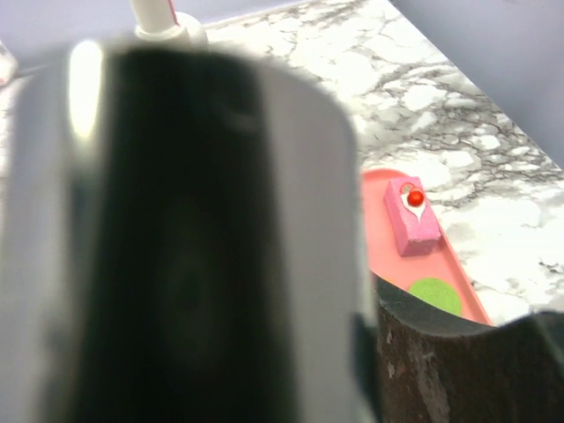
In this image, the pink rectangular tray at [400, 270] sits on the gripper's right.
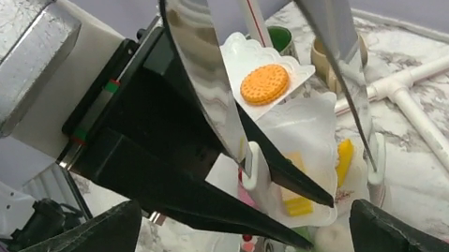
In this image, the orange biscuit sits on the gripper's right.
